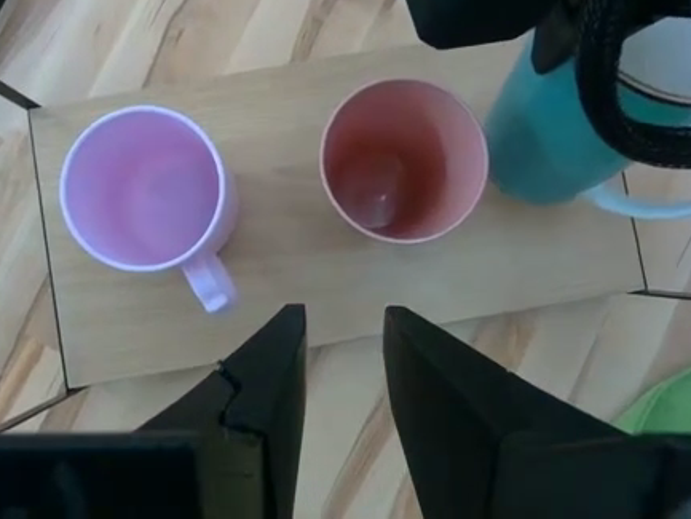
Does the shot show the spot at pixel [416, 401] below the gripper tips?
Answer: yes
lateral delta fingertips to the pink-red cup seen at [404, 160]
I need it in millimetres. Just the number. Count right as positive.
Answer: 60
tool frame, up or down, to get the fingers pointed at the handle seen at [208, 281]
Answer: down
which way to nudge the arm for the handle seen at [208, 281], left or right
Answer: left
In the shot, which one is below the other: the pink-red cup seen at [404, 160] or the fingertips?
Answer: the fingertips
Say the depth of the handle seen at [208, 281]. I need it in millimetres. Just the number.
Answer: 276
